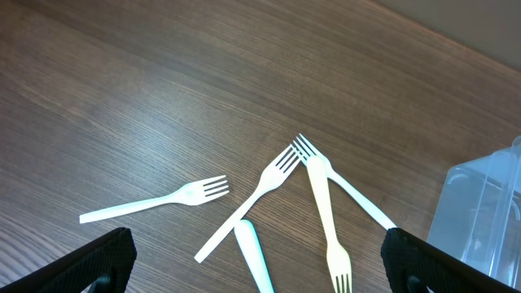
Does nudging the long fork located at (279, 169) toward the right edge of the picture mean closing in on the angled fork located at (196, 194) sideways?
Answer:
No
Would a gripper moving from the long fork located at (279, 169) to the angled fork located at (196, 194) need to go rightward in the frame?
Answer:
No
